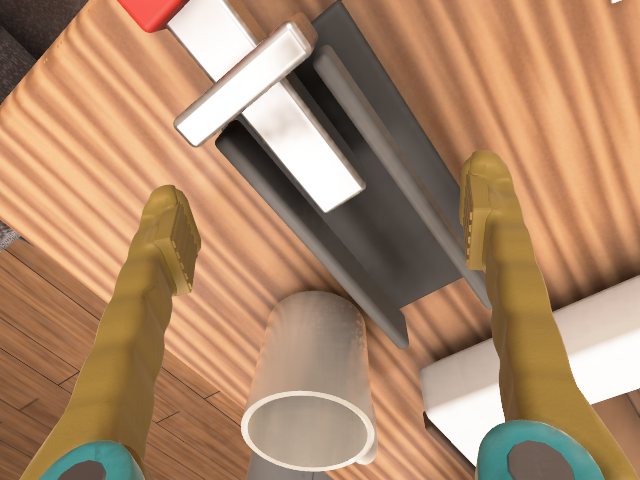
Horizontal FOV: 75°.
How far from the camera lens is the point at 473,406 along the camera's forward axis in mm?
280

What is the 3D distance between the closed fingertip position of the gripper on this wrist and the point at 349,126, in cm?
6.8

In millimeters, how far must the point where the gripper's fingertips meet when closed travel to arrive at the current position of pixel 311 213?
45

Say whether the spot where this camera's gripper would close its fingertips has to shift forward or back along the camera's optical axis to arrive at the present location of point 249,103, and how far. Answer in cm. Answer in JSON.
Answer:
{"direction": "back", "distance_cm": 2.0}

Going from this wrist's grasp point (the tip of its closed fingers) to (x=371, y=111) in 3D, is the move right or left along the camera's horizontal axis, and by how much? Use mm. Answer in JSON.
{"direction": "right", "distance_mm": 22}

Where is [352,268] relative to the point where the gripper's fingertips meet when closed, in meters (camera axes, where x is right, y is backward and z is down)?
(0.017, -0.054, 0.031)

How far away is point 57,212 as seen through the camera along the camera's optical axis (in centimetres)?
28.3

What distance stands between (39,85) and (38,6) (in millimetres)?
462

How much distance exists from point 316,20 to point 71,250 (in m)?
0.234

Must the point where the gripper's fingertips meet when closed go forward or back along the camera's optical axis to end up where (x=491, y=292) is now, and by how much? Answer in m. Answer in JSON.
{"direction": "back", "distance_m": 0.053}

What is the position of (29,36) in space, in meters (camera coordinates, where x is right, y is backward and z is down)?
(-0.413, -0.590, -0.290)

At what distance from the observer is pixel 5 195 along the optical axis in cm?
27.8

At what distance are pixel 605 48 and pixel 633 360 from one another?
0.179m

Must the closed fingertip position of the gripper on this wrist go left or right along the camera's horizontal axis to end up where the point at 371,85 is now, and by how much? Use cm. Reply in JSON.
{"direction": "right", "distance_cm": 2.5}

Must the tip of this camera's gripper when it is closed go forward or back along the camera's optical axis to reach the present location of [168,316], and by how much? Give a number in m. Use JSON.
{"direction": "back", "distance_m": 0.039}

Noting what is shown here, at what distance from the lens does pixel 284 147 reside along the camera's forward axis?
0.598ft

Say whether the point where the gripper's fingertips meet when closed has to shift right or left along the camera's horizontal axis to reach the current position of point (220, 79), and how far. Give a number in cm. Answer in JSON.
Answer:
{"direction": "left", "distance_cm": 3.8}

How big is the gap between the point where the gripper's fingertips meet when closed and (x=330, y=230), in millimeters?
57

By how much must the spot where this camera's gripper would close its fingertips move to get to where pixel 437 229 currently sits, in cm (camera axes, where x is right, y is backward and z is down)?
(5.6, -2.5, 1.0)

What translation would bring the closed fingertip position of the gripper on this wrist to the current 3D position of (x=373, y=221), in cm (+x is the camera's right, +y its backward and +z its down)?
(3.1, -7.8, 0.4)
